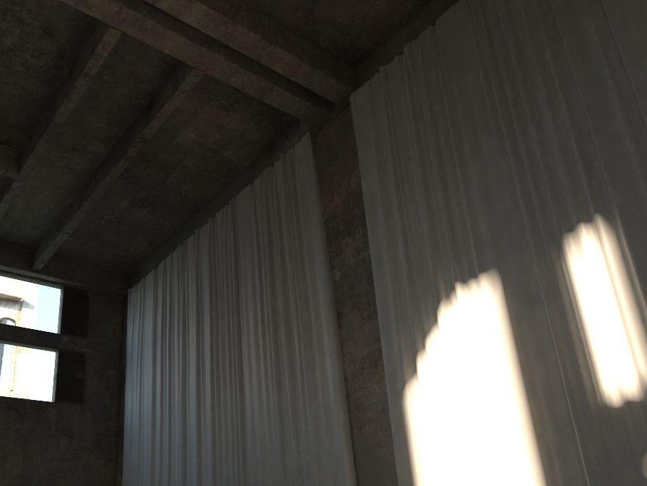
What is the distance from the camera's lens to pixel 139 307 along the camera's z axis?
52.7ft

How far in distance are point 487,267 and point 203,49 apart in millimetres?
5614

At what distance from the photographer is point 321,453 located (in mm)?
9452

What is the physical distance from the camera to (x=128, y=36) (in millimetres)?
10667

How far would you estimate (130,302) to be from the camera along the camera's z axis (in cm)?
1655

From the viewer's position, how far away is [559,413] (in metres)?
6.75

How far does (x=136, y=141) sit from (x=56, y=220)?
4237 mm

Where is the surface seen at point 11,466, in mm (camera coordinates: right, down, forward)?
(-6999, 4976, 13556)

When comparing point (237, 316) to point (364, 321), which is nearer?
point (364, 321)

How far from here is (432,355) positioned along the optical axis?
829 cm

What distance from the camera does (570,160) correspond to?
7615mm

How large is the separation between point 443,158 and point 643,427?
4558mm

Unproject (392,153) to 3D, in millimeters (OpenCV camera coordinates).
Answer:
(1055, -1347, 10011)

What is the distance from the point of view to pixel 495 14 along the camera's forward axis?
9192mm

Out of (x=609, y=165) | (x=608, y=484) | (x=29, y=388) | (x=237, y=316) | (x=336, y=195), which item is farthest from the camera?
(x=29, y=388)

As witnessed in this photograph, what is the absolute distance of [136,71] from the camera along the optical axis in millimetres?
11299

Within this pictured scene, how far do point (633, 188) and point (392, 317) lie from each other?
11.6 feet

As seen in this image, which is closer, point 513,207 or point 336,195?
point 513,207

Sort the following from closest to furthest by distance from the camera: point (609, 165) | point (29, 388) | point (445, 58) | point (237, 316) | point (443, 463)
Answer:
point (609, 165), point (443, 463), point (445, 58), point (237, 316), point (29, 388)

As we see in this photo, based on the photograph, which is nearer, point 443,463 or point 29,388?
point 443,463

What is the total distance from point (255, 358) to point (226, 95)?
4824 millimetres

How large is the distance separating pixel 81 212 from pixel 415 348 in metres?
8.62

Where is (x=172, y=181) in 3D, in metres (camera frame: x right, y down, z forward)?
(-3.29, -1.31, 14.06)
